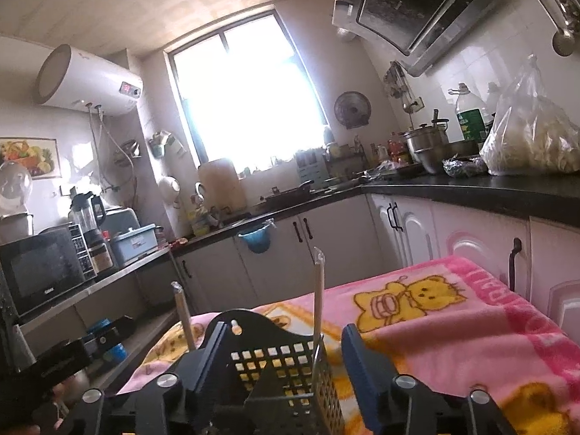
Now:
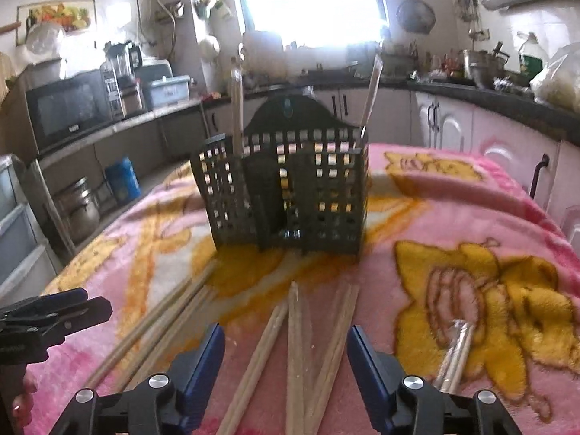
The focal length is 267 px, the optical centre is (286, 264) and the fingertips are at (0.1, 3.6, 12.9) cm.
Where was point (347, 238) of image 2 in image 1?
out of view
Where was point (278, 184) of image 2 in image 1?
[244, 418]
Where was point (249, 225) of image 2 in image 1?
out of view
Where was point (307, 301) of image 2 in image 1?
out of view
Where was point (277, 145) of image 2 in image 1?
[236, 364]
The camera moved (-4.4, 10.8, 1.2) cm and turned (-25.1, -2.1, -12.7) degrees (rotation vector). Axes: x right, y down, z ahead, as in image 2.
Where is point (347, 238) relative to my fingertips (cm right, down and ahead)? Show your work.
Same point in image 1: out of view, so can't triangulate
Depth: about 25.1 cm
Right of the camera: about 5.8 cm
Down from the camera: about -2.6 cm
Offset = (right, down, depth) - fingertips = (5.8, -2.6, 25.1) - (0.1, 3.6, 12.9) = (5.7, -6.2, 12.2) cm
Between the fingers? no
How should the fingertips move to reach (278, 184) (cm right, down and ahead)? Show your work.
Same point in image 1: (244, 418)
Lens distortion: too large to triangulate
Depth: about 25.2 cm
Right of the camera: about -0.8 cm
Down from the camera: about -7.8 cm
Offset = (right, down, depth) - fingertips = (-0.8, -7.8, 25.2) - (0.1, 3.6, 12.9) = (-0.9, -11.4, 12.3) cm
Between the fingers? no
